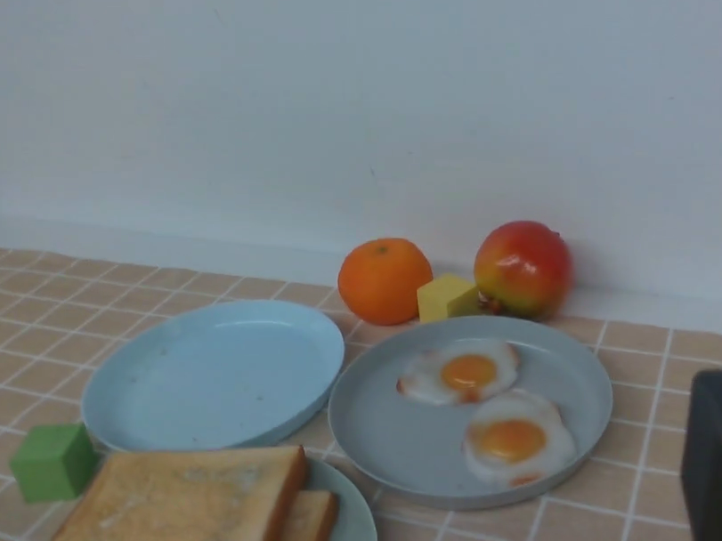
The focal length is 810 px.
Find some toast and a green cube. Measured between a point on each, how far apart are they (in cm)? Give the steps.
Toast: pixel (166, 495), depth ~ 44.4 cm
Green cube: pixel (55, 457), depth ~ 49.9 cm
Gap across the image ~ 8.6 cm
Depth gap = 49.9 - 44.4 = 5.5 cm
Straight-line distance = sqrt(gap across the image**2 + depth gap**2) = sqrt(8.6**2 + 5.5**2) = 10.2 cm
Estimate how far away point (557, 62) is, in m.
0.60
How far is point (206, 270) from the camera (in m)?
0.77
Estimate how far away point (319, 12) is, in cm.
65.8
